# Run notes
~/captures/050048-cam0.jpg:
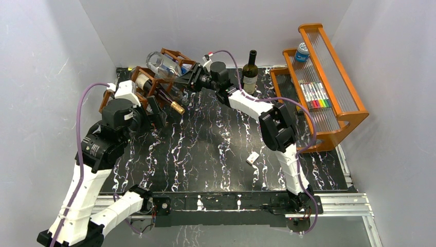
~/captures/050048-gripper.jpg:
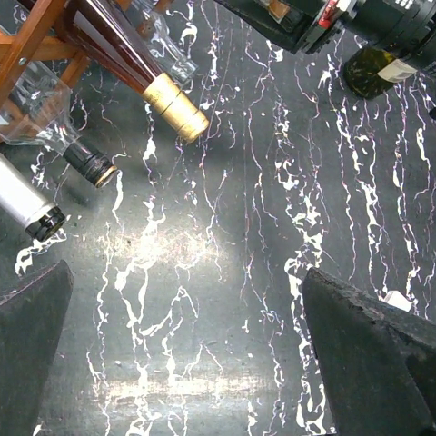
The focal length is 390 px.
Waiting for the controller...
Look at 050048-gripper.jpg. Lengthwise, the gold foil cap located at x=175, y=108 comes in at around 0.062 m.
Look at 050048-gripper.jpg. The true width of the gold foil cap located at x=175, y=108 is 0.028 m.
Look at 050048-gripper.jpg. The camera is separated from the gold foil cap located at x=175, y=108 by 0.352 m.
